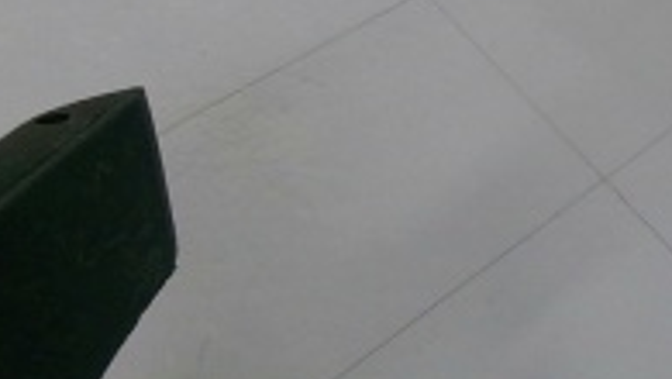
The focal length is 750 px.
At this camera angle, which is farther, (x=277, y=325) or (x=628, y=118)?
(x=628, y=118)

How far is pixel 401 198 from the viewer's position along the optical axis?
22.3cm

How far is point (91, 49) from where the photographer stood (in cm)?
25.6

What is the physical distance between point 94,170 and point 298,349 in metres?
0.131

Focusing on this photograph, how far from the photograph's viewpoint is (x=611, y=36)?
0.245m

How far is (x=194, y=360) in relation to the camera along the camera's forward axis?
206 millimetres

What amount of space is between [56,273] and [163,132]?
16.6cm

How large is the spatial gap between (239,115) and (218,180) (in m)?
0.023

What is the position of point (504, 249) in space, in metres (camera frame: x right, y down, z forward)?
(0.049, 0.018, 0.213)

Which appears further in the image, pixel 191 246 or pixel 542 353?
pixel 191 246

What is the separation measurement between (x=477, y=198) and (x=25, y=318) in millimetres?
163

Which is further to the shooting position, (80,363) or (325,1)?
(325,1)

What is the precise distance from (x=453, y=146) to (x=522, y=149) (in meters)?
0.022

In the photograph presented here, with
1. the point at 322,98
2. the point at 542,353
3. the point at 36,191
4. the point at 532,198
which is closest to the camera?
the point at 36,191

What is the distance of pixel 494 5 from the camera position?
10.03 inches

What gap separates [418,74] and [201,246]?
0.086 meters

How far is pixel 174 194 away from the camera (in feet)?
0.753

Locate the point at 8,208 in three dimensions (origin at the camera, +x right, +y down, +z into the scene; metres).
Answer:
(-0.028, 0.002, 0.071)

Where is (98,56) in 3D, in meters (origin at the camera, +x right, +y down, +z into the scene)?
(-0.073, -0.042, 0.255)

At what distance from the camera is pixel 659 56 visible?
0.240m

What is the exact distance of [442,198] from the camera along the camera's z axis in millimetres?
222

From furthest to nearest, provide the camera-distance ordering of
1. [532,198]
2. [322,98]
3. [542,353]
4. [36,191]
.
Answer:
1. [322,98]
2. [532,198]
3. [542,353]
4. [36,191]

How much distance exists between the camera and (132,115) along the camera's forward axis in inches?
3.48
